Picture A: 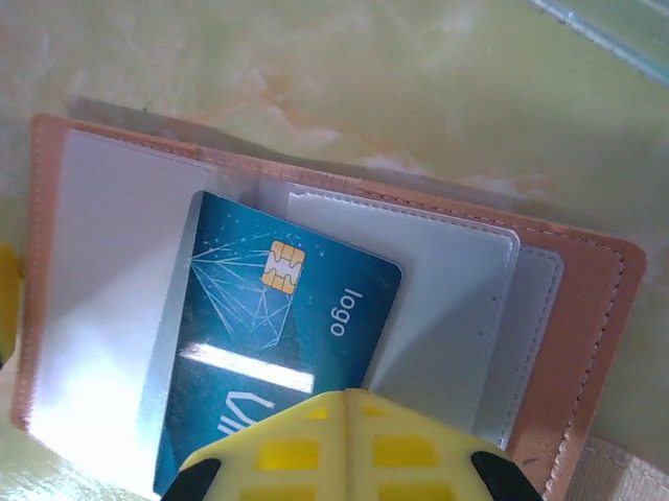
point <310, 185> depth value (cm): 10
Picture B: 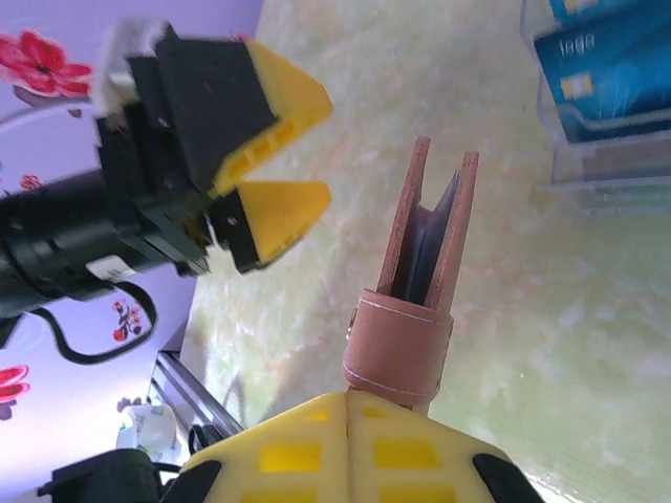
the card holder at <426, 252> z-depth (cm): 10
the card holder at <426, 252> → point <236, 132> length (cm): 8
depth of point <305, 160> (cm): 41
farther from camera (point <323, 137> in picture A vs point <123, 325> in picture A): point <123, 325> in picture A
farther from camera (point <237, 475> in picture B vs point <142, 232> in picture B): point <142, 232> in picture B
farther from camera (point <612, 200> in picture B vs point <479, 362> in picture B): point <479, 362> in picture B
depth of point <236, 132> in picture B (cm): 14
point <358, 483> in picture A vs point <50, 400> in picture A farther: point <50, 400> in picture A
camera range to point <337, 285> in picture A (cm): 10
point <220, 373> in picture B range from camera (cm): 46
